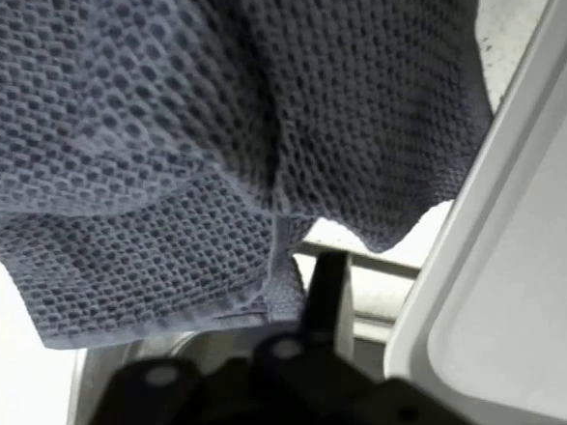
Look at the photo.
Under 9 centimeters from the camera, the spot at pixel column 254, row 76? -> No
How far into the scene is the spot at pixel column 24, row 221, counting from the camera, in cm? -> 28.1 centimeters
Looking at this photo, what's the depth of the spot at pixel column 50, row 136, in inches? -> 9.4 inches
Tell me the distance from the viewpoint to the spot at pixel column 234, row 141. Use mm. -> 187 millimeters
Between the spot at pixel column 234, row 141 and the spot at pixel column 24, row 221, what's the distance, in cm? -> 12.6 centimeters
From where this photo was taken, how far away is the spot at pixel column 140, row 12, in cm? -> 17.8 centimeters
